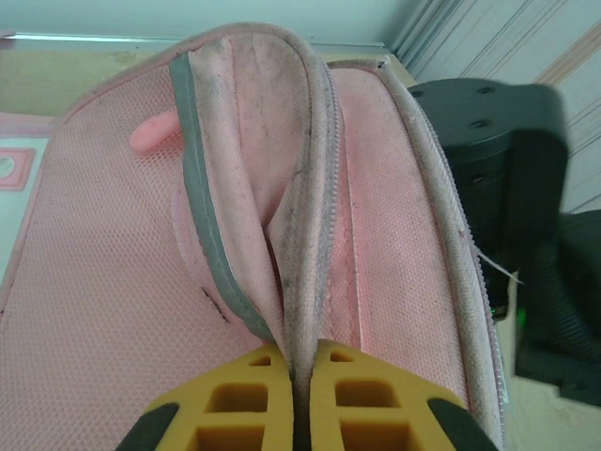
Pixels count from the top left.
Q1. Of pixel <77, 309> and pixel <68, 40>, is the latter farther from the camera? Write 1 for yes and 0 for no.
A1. 1

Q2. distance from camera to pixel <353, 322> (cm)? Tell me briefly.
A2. About 9.5 cm from the camera.

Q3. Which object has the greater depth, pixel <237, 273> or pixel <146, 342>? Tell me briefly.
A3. Pixel <146, 342> is farther.

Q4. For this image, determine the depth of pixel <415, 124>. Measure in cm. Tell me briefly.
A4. Its depth is about 11.0 cm.

